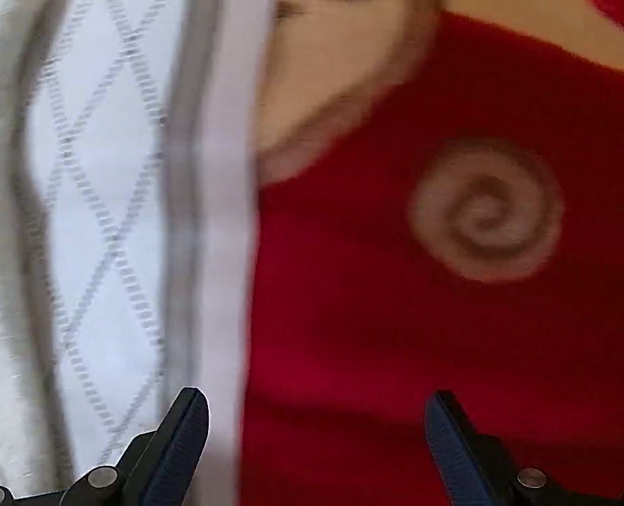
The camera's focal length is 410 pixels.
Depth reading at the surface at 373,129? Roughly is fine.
13 cm
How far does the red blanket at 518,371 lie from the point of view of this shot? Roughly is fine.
12 cm
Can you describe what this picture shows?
Two dark gripper fingers are open above a red and tan fabric with a spiral design, next to a pale fabric with a grey diamond pattern.
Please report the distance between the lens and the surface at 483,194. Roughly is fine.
12 cm
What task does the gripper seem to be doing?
Possibly handling or arranging bedding
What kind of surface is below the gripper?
It is a soft fabric surface, probably a bed or something covered with blankets.
